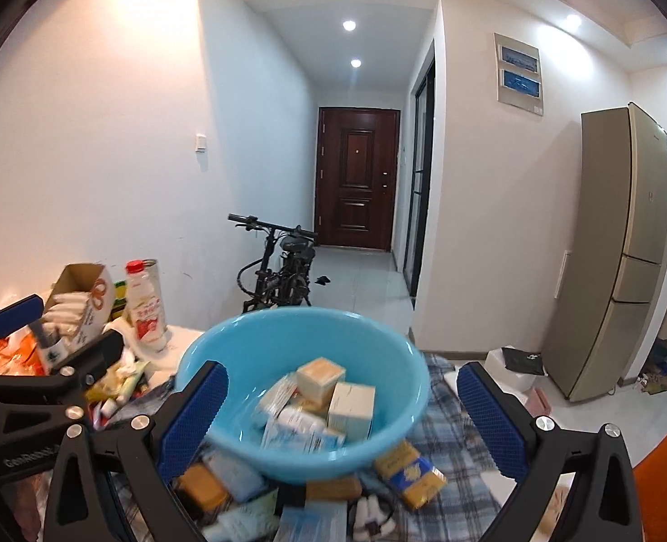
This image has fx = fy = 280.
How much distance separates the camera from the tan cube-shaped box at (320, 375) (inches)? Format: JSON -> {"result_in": 14.3}
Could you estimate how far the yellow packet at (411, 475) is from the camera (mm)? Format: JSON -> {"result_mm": 251}
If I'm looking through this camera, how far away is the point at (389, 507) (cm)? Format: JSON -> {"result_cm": 21.5}
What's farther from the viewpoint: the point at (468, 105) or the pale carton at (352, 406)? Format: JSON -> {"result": "point at (468, 105)"}
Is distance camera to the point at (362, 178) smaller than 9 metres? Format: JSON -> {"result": true}
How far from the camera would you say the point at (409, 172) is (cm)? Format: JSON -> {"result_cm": 301.7}
